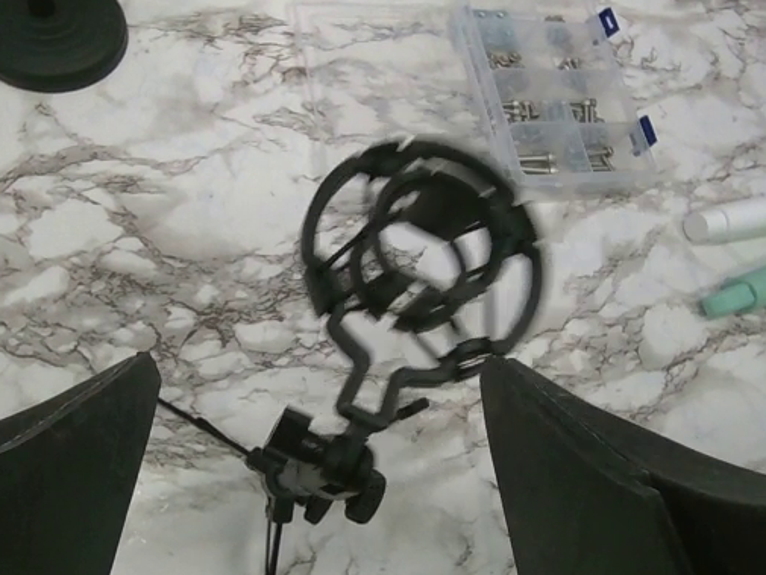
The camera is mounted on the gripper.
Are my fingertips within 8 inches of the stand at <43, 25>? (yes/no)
No
